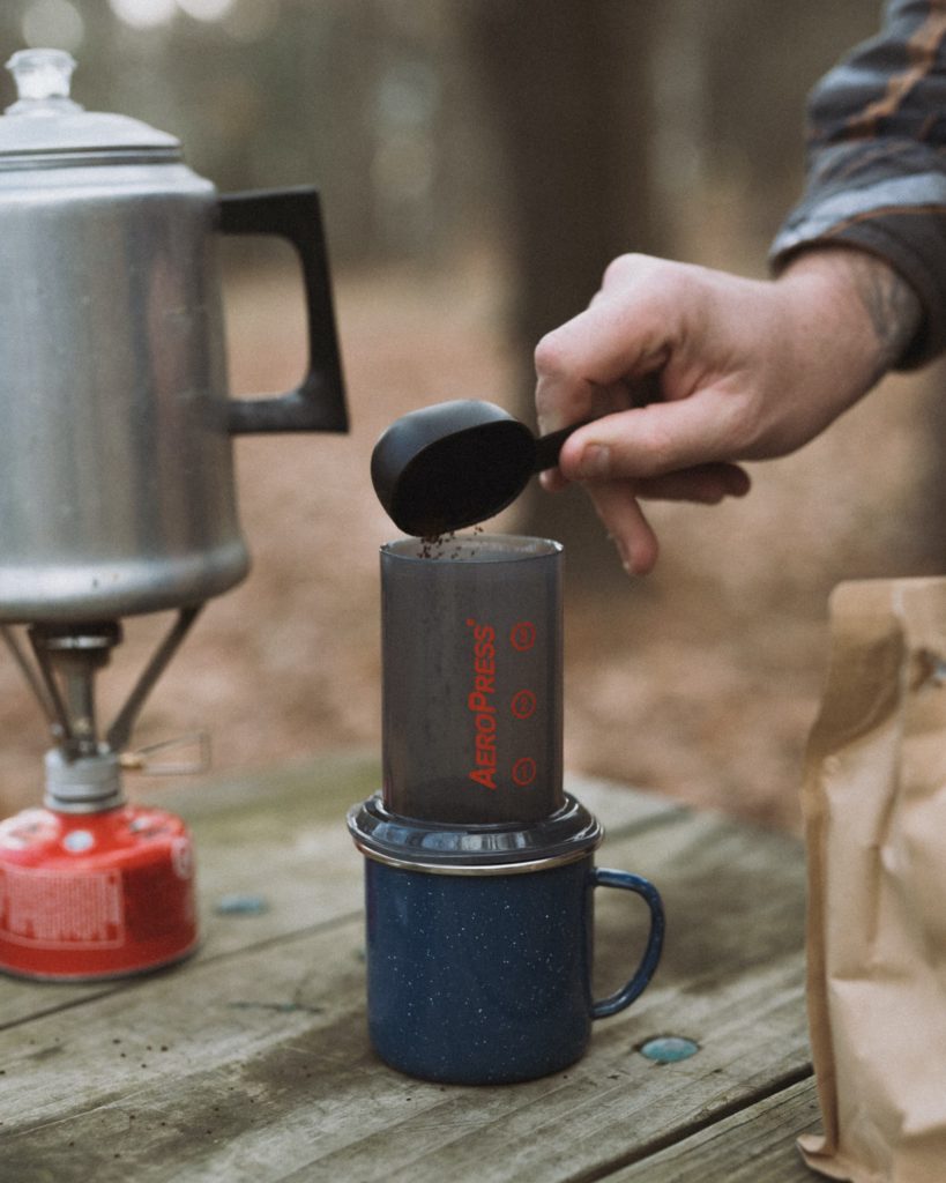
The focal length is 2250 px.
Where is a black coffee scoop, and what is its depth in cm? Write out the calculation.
Position in the image: (456, 464)
Edges: (377, 486), (580, 425)
Span in the image = √((580 − 377)² + (486 − 425)²) = 212 px
Actual span ≈ 7.7 cm
Depth = focal length × actual span / span in the image = 2250 × 7.7 / 212 = 81.7 cm
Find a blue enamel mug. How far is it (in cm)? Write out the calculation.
Position in the image: (489, 944)
Edges: (349, 824), (590, 1027)
Span in the image = √((590 − 349)² + (1027 − 824)²) = 315 px
Actual span ≈ 11.5 cm
Depth = focal length × actual span / span in the image = 2250 × 11.5 / 315 = 82.1 cm
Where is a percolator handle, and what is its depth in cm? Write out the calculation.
Position in the image: (318, 304)
Edges: (281, 191), (306, 430)
Span in the image = √((306 − 281)² + (430 − 191)²) = 240 px
Actual span ≈ 10.3 cm
Depth = focal length × actual span / span in the image = 2250 × 10.3 / 240 = 96.6 cm
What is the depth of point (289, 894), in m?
1.033
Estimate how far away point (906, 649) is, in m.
0.720
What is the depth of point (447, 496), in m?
0.827
